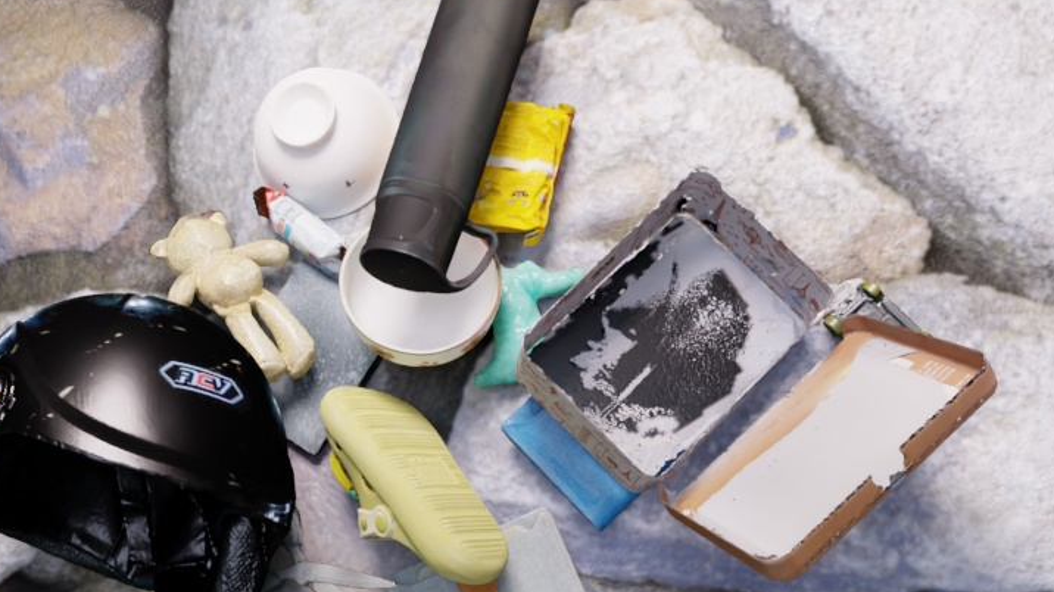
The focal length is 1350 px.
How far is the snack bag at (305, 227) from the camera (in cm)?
100.5
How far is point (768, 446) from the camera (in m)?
0.79
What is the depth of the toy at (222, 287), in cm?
100.0
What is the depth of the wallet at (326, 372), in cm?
101.3
